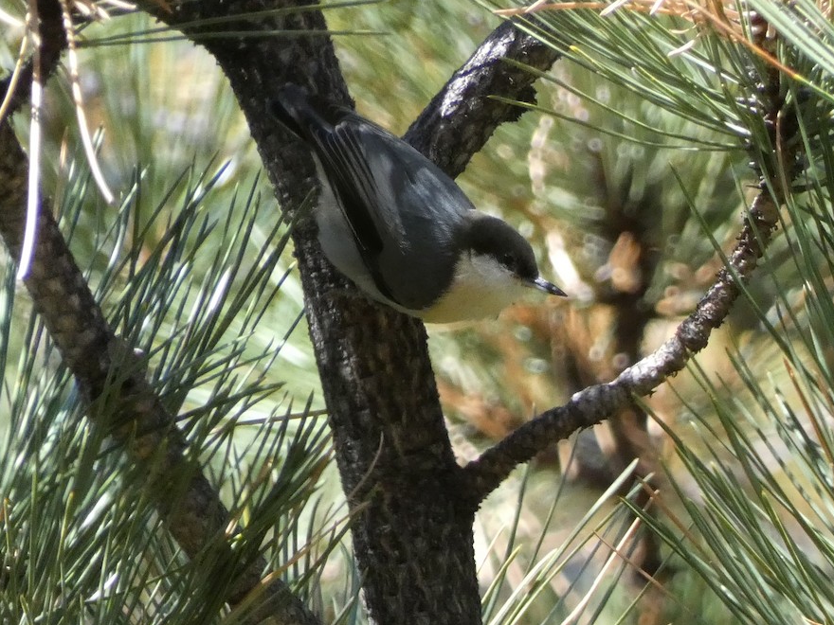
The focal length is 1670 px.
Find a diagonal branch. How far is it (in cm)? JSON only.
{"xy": [637, 373], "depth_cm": 49.0}
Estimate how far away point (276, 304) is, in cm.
67.2
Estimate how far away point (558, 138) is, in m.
0.651
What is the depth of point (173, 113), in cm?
65.1
